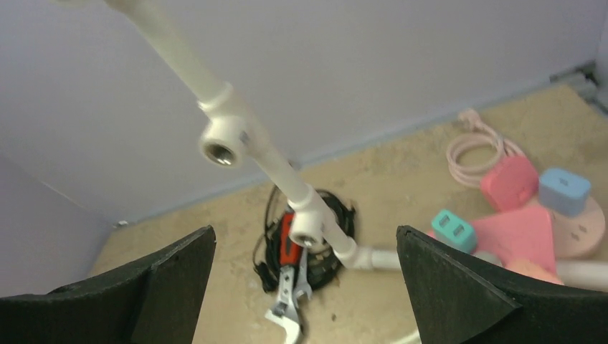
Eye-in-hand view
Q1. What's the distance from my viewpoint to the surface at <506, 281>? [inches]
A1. 3.0 in

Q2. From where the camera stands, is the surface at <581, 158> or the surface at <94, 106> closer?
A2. the surface at <581, 158>

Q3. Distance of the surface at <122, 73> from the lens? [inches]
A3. 21.8 in

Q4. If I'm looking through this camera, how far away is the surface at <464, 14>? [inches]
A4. 18.0 in

